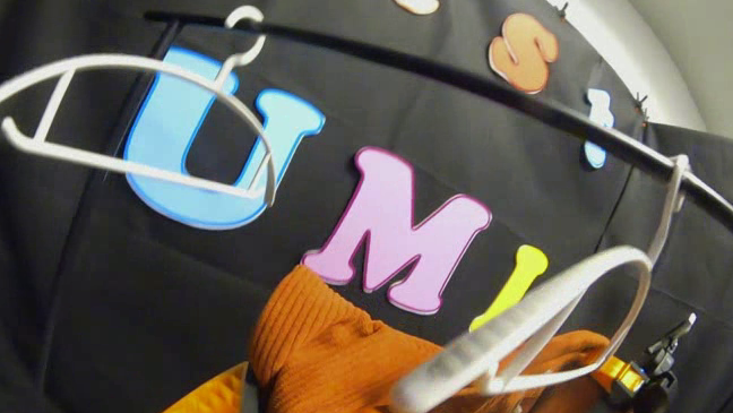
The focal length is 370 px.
- What is the distance between the rail seen at (453, 79) and the orange garment seen at (327, 349), measured point to point? Roughly is fine. Tell me briefly.
- About 21 cm.
- Estimate the camera's range to the orange garment seen at (327, 349). Roughly is fine. Tell me briefly.
- Depth: 12 cm.
- Give me the range from the camera to the rail seen at (453, 79). Roughly is fine. Tell me briefly.
- It's 24 cm away.
- What's farther from the viewpoint: pixel (494, 230) or pixel (282, 225)? Tell me briefly.
- Pixel (494, 230).
- What's the depth to pixel (131, 70)? Roughly is fine. Tell me briefly.
- Somewhere near 49 cm.
- Find the distance between pixel (464, 316) and the camera. Roughly is fine. Tell me briefly.
- Its depth is about 80 cm.
